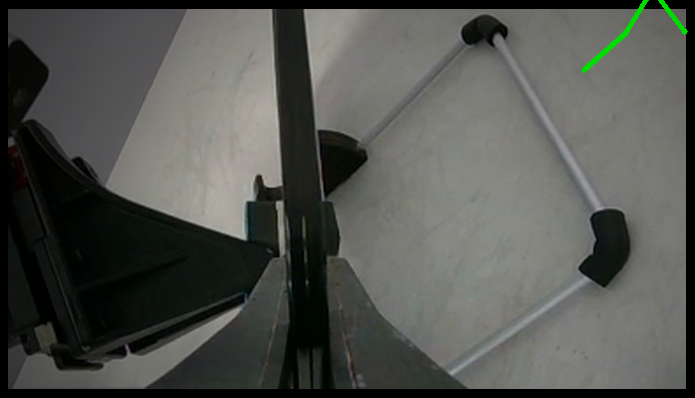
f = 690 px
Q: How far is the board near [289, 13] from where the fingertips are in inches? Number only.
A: 2.2
